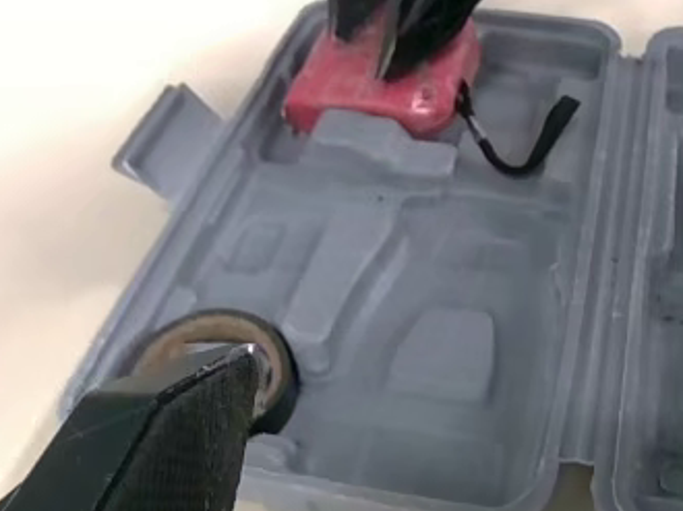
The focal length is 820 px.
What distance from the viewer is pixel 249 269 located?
0.796 feet

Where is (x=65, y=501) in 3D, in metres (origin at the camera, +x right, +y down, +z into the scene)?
(-0.021, 0.019, 0.066)

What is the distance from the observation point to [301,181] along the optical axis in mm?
267

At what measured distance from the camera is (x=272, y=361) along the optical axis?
213 mm

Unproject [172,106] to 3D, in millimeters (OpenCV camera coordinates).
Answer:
(-50, -44, 259)

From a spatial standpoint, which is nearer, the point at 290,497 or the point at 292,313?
the point at 290,497

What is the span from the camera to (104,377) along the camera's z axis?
0.21m

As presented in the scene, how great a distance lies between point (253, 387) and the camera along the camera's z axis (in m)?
0.10

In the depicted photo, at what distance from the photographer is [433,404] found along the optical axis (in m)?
0.20

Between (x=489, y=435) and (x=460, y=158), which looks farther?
(x=460, y=158)

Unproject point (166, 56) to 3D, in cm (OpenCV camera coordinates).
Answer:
(-6.7, -7.7, 33.7)

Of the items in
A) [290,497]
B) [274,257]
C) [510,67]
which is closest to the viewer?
[290,497]

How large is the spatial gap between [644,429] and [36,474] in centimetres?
15.4

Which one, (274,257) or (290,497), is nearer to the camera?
(290,497)

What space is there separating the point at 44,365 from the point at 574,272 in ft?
0.48

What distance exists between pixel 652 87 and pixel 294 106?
118mm

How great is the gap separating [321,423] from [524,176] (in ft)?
0.34

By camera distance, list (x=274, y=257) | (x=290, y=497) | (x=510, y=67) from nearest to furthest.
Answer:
(x=290, y=497), (x=274, y=257), (x=510, y=67)

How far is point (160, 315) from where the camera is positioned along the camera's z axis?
23.2cm

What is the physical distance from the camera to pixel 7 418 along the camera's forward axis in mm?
222

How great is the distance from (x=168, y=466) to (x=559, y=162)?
0.662 feet

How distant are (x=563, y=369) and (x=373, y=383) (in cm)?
4.9

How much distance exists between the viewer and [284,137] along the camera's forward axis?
284 millimetres
